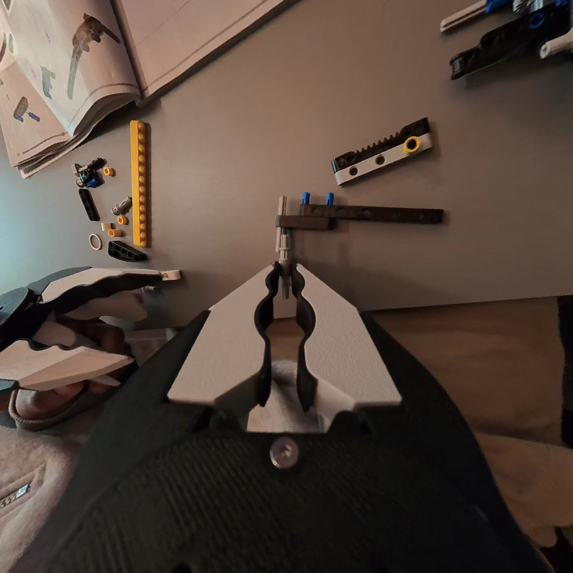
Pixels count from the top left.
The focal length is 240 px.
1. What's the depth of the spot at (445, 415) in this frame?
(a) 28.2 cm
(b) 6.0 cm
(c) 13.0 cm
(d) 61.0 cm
b
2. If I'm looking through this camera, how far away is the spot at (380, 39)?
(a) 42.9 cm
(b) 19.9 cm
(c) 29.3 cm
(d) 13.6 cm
d
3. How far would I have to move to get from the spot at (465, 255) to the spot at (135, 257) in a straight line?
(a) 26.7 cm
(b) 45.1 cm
a
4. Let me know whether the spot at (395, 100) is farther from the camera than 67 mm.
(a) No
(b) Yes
b
